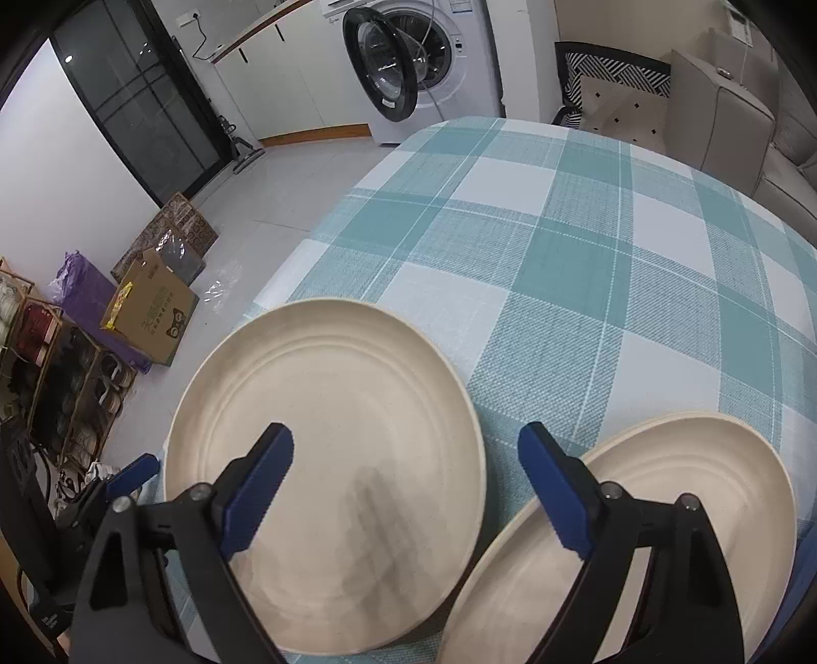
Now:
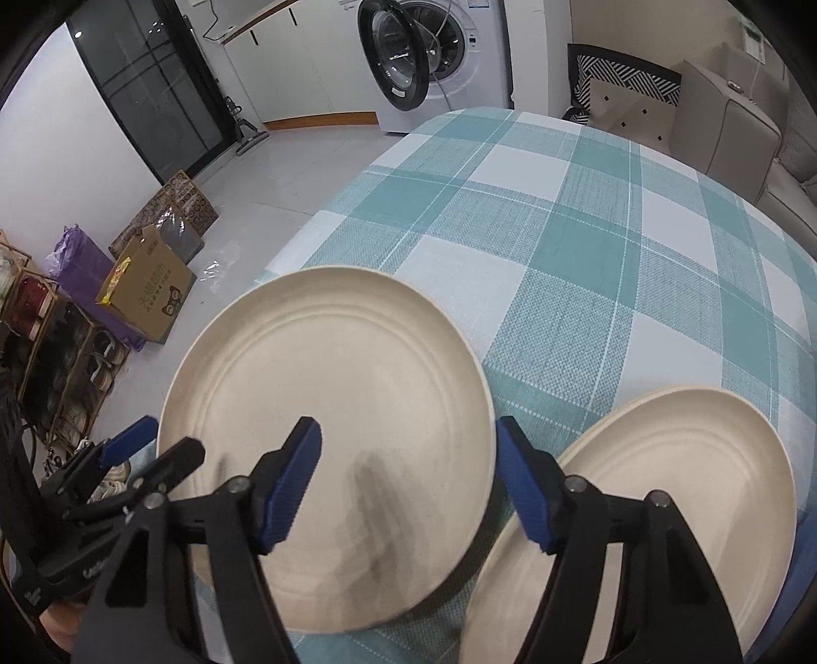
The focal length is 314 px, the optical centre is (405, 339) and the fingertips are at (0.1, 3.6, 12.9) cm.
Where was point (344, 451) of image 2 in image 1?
[340, 476]
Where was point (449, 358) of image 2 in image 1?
[435, 382]
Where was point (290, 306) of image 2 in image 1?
[278, 341]
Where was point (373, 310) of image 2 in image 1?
[358, 339]
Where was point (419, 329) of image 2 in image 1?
[404, 356]
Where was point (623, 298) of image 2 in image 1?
[612, 315]
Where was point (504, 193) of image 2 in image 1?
[487, 211]
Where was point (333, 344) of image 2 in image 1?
[322, 374]
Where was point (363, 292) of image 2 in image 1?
[347, 322]
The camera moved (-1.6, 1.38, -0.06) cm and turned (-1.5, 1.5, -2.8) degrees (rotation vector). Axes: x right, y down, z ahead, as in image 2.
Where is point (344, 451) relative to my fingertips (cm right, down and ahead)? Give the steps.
Match in image 1: (340, 476)
Lens distortion: too large to triangulate
Depth by eye ~ 14.5 cm
Right of the camera ~ -3.0 cm
Down from the camera ~ 5.5 cm
Offset = (right, down, depth) - fingertips = (-3.0, 5.5, 14.5) - (0.1, 3.6, 12.9) = (-3.1, 1.9, 1.6) cm
Between the fingers? no
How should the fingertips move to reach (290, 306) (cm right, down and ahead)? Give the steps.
Match in image 1: (278, 341)
Lens distortion: too large to triangulate
Depth by eye ~ 18.6 cm
Right of the camera ~ -7.2 cm
Down from the camera ~ -2.0 cm
Offset = (right, down, depth) - fingertips = (-7.2, -2.0, 18.6) - (0.1, 3.6, 12.9) = (-7.3, -5.6, 5.7) cm
Between the fingers? no
